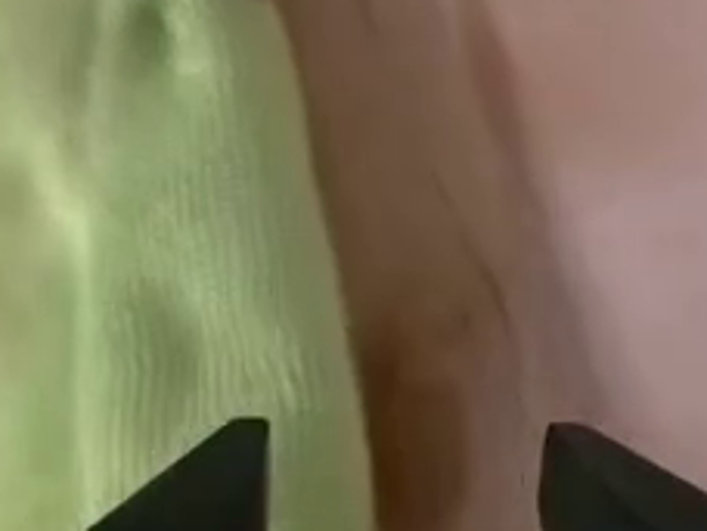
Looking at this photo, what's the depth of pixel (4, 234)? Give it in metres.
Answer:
0.187 metres, roughly.
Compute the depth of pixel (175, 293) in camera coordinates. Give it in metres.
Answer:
About 0.158 metres.
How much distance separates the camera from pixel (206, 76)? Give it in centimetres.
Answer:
I'd estimate 16.5 centimetres.
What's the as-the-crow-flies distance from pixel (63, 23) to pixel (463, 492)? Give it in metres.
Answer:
Approximately 0.116 metres.
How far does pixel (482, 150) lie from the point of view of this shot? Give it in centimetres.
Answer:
Pixel (482, 150) sits about 16.8 centimetres away.
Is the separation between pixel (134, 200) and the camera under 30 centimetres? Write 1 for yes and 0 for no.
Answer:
1
